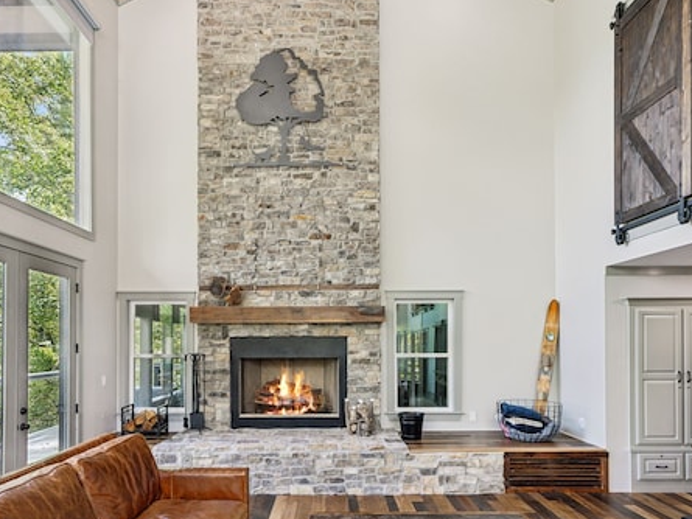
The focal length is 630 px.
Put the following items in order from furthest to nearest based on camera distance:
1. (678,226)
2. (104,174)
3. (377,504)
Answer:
(104,174), (377,504), (678,226)

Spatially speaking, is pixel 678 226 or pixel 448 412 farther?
pixel 448 412

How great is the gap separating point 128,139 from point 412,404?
14.7 ft

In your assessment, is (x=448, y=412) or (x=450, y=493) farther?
(x=448, y=412)

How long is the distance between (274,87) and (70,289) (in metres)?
3.13

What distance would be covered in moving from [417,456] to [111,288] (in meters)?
3.76

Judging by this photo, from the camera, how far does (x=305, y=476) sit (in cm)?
597

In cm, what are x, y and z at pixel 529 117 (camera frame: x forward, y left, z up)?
(732, -213, 166)

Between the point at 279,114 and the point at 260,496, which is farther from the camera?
the point at 279,114

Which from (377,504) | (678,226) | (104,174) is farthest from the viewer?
(104,174)

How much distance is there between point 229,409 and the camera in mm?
6917

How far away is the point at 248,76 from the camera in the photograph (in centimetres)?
711

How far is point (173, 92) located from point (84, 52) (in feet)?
3.50

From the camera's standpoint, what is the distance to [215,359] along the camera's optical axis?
696cm

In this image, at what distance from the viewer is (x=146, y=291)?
23.3ft

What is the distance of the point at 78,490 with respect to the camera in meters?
3.28

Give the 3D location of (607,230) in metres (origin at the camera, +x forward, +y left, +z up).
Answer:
(6.00, -2.48, 0.27)

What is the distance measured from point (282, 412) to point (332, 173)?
9.05 feet

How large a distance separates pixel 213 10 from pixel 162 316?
11.7 ft

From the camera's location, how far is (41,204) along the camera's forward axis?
5.38 meters

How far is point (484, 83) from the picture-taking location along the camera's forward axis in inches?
288

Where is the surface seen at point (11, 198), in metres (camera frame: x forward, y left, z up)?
(4.72, 2.56, 0.47)

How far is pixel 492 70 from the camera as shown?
288 inches
